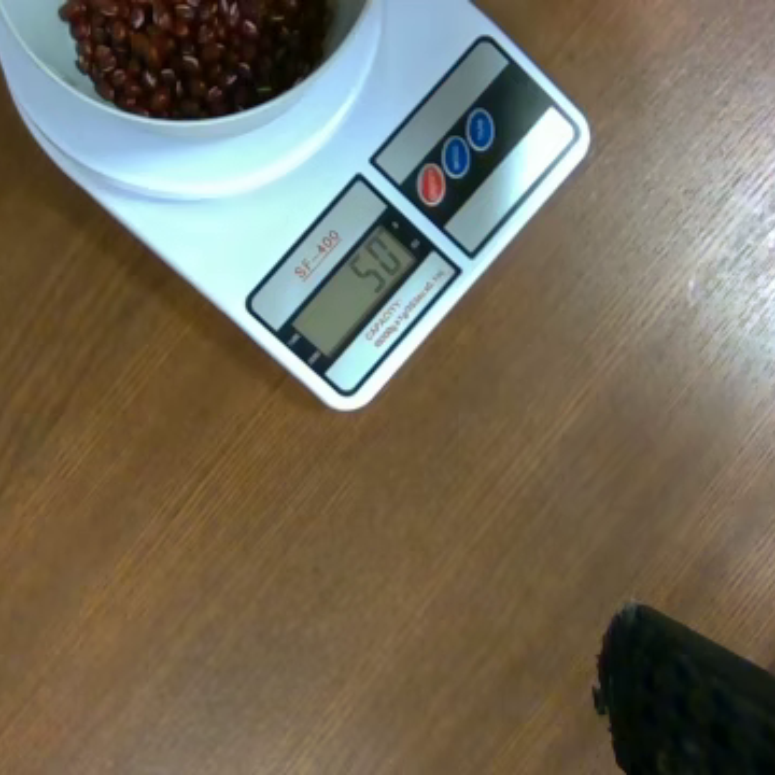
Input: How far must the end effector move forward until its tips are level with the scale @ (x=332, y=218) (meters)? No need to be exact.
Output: The scale: 0.20 metres.
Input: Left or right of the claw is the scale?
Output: Right, as far as I can tell.
